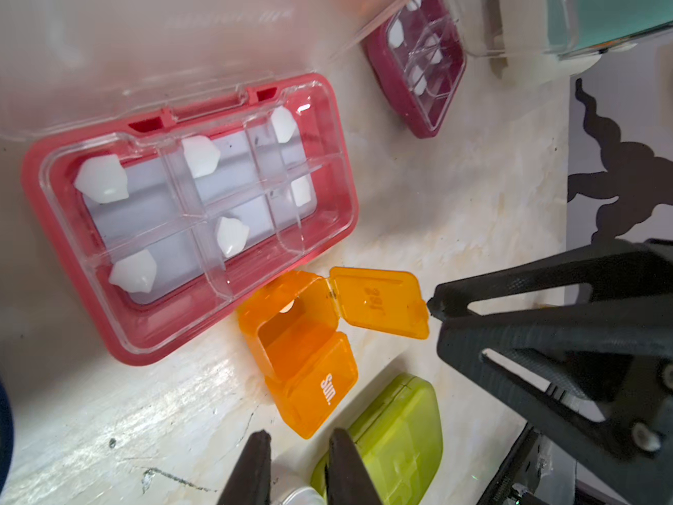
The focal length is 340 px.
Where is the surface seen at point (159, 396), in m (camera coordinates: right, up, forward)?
(-0.066, -0.051, 0.120)

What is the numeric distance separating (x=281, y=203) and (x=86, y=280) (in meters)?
0.08

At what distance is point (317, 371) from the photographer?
14.8cm

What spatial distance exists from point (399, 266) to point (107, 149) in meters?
0.17

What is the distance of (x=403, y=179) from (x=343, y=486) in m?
0.18

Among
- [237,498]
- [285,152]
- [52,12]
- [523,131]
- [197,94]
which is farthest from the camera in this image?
[523,131]

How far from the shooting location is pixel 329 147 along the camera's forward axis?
6.23 inches

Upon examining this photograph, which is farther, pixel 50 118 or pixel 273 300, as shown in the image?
pixel 273 300

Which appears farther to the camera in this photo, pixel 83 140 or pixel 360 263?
pixel 360 263

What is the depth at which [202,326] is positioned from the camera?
114 mm

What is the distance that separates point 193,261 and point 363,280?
0.221 feet

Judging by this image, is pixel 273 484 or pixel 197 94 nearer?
pixel 197 94

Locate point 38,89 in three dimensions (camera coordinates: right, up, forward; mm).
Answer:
(-85, 44, 89)

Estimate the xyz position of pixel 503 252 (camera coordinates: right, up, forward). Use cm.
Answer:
(15.6, -0.1, 35.0)

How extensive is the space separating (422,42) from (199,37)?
5.34 inches

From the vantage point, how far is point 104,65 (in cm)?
10.0

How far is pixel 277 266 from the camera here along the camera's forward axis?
0.454 ft

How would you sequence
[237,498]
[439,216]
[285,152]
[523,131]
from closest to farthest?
[237,498] < [285,152] < [439,216] < [523,131]

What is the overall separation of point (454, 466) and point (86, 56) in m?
0.36

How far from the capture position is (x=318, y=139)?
0.517 ft

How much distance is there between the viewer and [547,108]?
40.3 centimetres

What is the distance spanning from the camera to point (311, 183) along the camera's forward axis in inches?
6.39

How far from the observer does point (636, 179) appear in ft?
1.68
